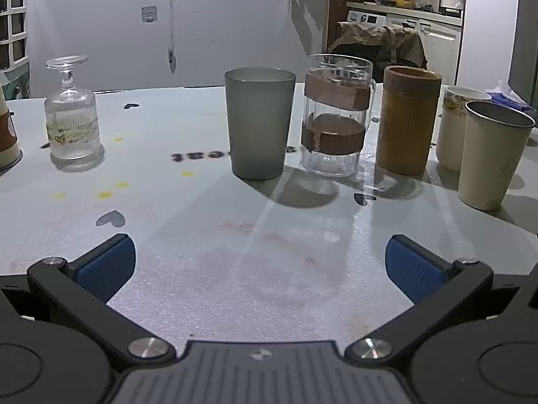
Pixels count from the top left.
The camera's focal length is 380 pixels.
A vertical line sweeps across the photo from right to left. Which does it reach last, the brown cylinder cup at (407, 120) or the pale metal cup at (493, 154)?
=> The brown cylinder cup.
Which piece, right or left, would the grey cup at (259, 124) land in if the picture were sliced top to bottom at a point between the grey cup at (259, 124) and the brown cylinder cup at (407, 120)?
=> Left.
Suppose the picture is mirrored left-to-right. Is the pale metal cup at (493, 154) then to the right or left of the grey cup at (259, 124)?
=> Left.
